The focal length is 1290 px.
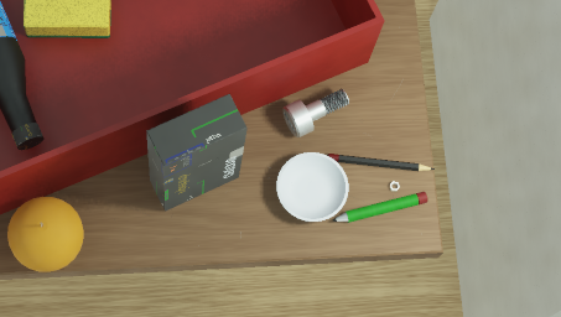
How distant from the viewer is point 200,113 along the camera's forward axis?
1243 mm

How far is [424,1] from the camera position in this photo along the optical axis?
251.4 centimetres

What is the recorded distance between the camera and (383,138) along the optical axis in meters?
1.44

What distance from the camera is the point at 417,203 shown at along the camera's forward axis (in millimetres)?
1407

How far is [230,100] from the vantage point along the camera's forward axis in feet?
4.10

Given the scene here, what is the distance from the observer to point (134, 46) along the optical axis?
1441mm

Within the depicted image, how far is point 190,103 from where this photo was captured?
4.306 feet

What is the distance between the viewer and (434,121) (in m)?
2.44
